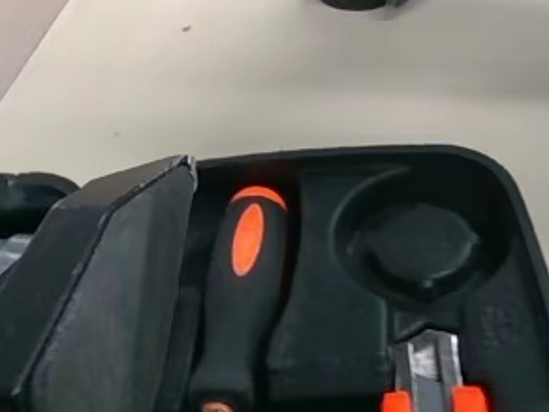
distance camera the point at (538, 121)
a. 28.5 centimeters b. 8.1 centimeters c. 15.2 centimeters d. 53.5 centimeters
a. 28.5 centimeters
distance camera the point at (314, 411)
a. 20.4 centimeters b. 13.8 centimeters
a. 20.4 centimeters
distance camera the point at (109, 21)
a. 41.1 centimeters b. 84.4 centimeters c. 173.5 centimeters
a. 41.1 centimeters
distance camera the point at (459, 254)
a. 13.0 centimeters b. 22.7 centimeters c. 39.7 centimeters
b. 22.7 centimeters
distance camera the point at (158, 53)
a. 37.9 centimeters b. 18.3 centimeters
a. 37.9 centimeters
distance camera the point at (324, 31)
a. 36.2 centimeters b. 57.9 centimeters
a. 36.2 centimeters
